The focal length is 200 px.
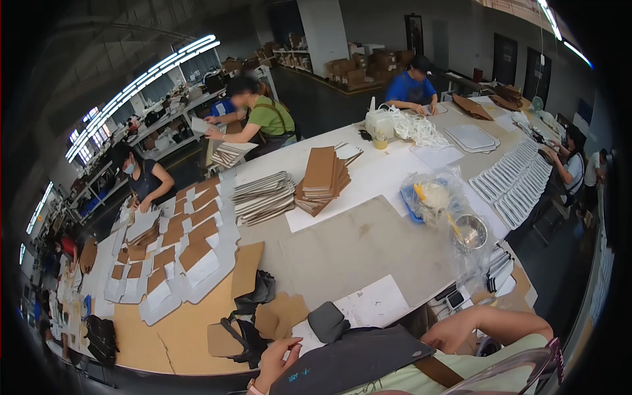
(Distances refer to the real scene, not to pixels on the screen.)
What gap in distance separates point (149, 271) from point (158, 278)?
12.3 centimetres

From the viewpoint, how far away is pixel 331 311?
642 mm

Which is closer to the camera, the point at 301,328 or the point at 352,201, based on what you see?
the point at 301,328

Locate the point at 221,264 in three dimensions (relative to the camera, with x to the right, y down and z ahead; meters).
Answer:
(-0.422, 0.294, 0.859)

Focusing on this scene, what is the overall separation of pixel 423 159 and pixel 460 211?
44.8cm

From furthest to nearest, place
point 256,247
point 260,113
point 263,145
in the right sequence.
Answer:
1. point 263,145
2. point 260,113
3. point 256,247

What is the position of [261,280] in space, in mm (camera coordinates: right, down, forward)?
(-188, 298, 721)

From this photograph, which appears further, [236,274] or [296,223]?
[296,223]

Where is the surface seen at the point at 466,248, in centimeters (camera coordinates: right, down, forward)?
(55.7, 16.3, 55.2)

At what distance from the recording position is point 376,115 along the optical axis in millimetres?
1134

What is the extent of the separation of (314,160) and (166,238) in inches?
40.48

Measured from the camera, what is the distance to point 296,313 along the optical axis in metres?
0.658

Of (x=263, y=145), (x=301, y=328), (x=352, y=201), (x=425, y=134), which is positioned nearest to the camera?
(x=301, y=328)

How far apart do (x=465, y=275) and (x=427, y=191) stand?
1.244 ft

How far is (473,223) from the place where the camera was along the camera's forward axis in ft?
2.070

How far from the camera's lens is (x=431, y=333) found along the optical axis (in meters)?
0.253

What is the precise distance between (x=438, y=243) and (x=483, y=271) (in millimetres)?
232

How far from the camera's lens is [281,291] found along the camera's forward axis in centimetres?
73.9

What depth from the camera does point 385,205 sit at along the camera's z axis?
90.2cm

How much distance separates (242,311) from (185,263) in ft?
1.500

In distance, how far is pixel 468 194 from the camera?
829mm

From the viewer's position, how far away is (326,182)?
0.863 m

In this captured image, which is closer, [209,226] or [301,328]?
[301,328]
